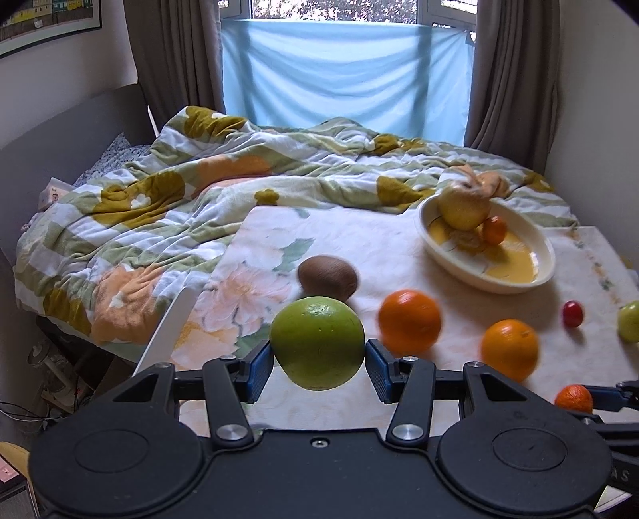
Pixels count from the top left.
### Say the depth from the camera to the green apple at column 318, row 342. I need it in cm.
12.9 cm, roughly.

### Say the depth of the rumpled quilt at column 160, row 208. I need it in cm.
81.0 cm, roughly.

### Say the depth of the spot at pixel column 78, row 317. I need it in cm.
57.7 cm, roughly.

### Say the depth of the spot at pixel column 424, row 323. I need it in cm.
22.6 cm, roughly.

